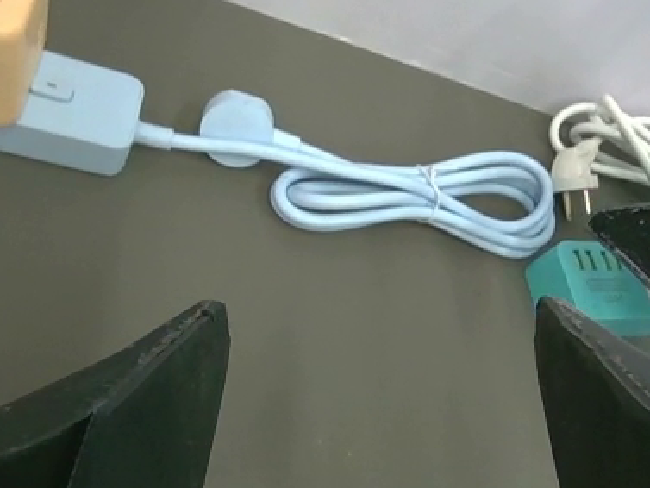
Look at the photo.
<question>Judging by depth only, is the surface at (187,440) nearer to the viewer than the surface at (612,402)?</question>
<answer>no</answer>
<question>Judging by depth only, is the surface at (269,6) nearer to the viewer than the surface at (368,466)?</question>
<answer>no</answer>
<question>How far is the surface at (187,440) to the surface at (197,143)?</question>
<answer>22.5 cm</answer>
